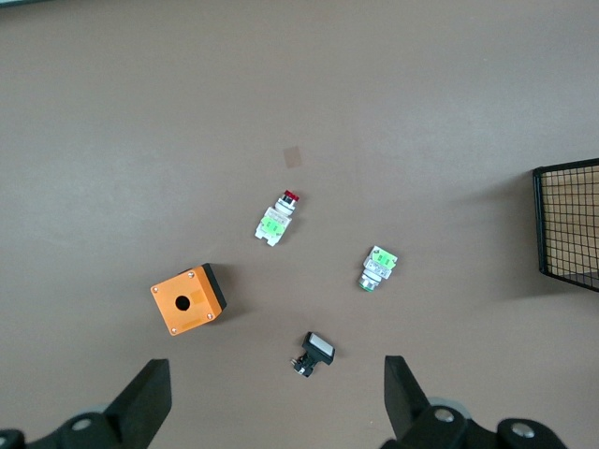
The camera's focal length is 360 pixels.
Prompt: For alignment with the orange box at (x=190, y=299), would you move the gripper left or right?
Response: left

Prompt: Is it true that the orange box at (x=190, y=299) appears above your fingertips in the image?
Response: yes

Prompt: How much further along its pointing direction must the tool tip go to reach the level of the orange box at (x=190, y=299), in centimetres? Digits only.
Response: 34

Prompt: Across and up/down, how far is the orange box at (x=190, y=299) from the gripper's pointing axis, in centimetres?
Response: left: 15 / down: 7

